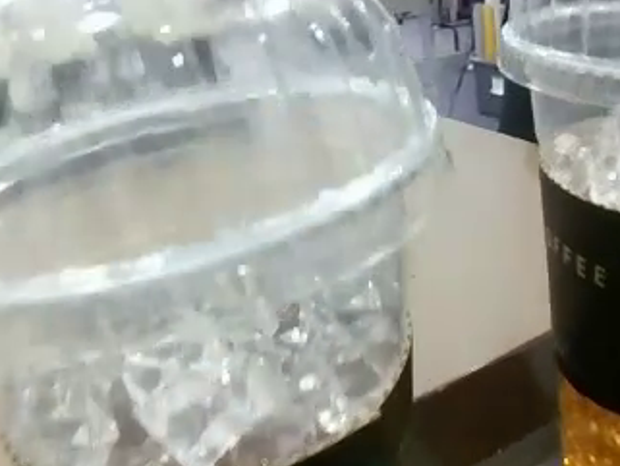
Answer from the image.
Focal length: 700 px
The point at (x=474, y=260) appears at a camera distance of 0.380 meters.
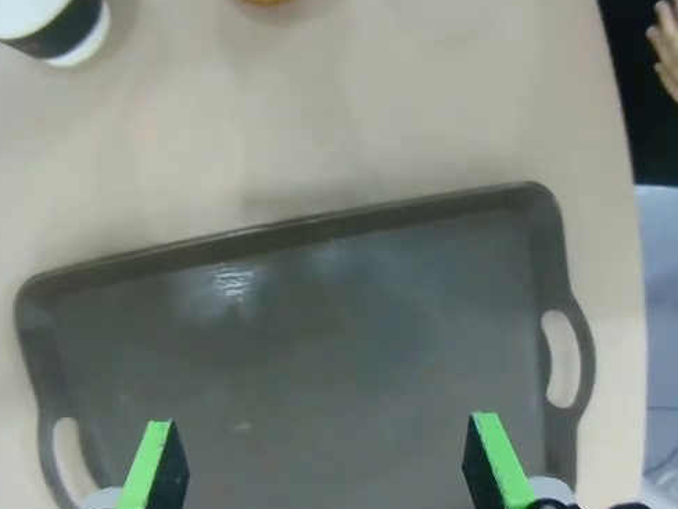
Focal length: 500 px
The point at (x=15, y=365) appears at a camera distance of 0.312 meters.
